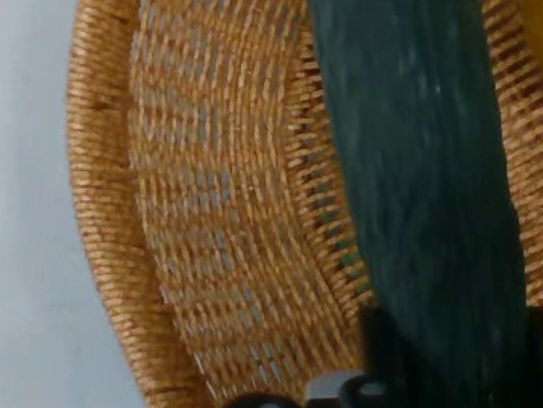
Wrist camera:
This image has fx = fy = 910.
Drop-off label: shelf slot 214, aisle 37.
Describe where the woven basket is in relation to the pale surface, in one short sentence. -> The woven basket is on the pale surface.
Of the surface at (295, 91) and the cucumber located at (417, 167), which sits deeper in the scene? -> The surface at (295, 91).
Now find how far the cucumber located at (417, 167) is from the surface at (249, 123). In millimetres, please. -> 141 mm.
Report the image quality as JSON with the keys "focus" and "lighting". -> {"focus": "somewhat blurry", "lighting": "dim"}
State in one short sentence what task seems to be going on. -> A long dark green vegetable seems to be being picked up from or placed into a basket.
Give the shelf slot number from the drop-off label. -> Slot 214
At what distance from the camera does the surface at (23, 331) appear? In millimetres, please. -> 361 mm.
